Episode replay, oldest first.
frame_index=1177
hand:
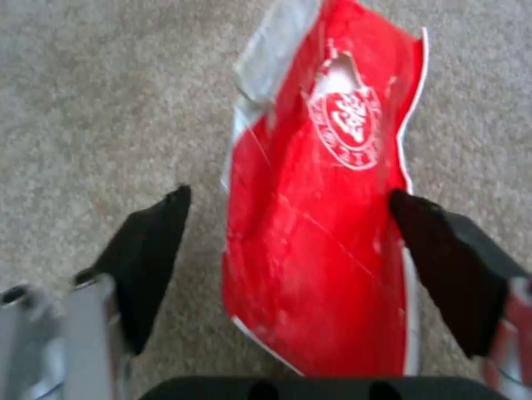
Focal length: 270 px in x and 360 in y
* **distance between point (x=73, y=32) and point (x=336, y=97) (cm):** 19
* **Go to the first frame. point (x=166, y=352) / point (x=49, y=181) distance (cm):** 9
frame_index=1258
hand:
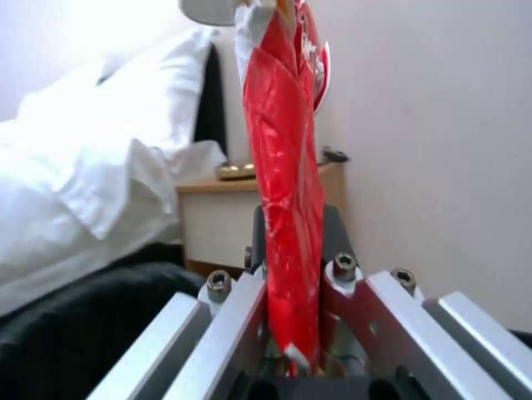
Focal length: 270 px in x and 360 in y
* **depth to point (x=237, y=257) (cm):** 68
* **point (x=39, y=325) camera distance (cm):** 18
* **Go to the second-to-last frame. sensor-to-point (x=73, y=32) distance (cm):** 19
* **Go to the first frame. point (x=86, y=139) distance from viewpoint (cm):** 15
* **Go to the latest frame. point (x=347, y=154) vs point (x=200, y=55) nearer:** point (x=347, y=154)
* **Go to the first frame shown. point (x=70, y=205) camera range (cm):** 13
